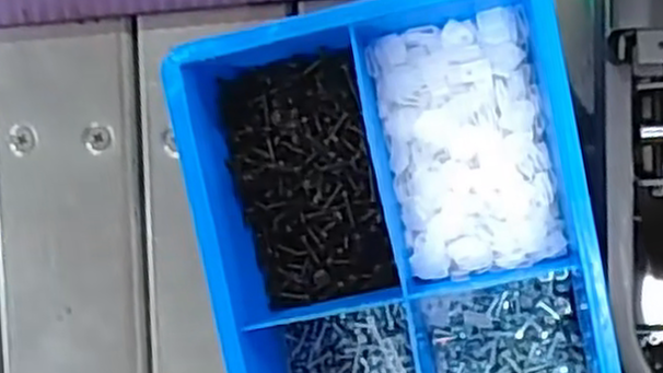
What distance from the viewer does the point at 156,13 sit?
0.527m

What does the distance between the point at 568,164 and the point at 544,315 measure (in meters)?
0.104

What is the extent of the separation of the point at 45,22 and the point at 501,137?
0.928 feet

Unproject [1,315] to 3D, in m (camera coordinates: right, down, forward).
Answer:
(-0.211, 0.085, 0.559)

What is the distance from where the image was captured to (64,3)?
1.750 ft

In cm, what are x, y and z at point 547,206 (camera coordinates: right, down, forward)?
(11.6, 1.1, 44.3)

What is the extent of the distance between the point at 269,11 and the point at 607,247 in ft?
0.790

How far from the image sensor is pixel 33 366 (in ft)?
1.814

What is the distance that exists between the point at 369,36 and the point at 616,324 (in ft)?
0.649

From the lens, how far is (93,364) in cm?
53.9

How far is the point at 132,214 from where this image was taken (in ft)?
1.761

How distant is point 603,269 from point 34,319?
358 millimetres

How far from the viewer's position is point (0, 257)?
557 mm

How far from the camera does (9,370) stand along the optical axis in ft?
1.830

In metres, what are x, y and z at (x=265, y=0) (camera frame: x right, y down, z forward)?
(-0.037, -0.107, 0.512)

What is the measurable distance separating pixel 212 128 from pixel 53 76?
129 mm

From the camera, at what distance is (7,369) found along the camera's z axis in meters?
0.558

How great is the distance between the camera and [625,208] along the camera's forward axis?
0.417m
